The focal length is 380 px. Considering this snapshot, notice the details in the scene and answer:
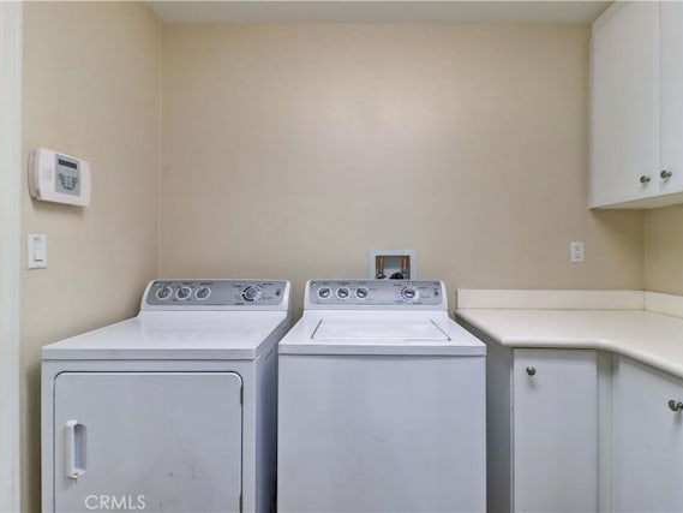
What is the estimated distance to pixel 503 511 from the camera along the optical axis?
1.43 metres

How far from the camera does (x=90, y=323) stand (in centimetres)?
154

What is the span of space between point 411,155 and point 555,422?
1390mm

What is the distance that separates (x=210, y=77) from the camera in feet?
6.88

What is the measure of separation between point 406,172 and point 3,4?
163cm

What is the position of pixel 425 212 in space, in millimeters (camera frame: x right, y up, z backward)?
(455, 240, -2043)

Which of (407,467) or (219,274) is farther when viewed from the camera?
(219,274)

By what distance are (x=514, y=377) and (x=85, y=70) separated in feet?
6.48

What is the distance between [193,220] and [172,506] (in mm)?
1371

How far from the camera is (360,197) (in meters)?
2.06

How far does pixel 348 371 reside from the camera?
1.20 metres

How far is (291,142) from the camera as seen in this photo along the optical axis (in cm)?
208

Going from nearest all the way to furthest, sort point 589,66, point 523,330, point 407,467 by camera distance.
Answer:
1. point 407,467
2. point 523,330
3. point 589,66

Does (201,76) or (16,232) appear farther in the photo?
(201,76)

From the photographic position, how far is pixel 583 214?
199cm

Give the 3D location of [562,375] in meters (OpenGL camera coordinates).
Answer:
(0.77, -0.41, -1.31)

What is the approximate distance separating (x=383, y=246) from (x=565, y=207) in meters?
1.00

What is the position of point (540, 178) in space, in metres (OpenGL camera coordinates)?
(1.07, 0.42, -2.01)

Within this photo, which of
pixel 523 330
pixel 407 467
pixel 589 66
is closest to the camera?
pixel 407 467

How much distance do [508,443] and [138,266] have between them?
1.80 metres

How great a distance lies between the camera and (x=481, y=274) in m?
2.03

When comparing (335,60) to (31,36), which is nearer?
(31,36)

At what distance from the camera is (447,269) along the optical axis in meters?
2.04
